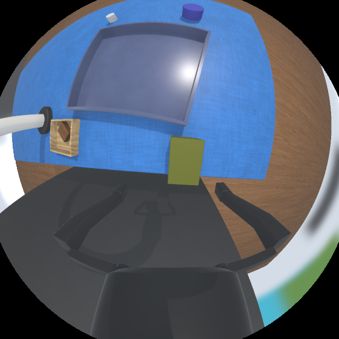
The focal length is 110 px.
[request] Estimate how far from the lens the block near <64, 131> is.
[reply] 0.185 m
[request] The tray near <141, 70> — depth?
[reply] 0.163 m
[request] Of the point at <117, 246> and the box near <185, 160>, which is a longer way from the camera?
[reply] The point at <117, 246>
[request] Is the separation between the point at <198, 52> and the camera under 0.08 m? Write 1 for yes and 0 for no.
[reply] 0
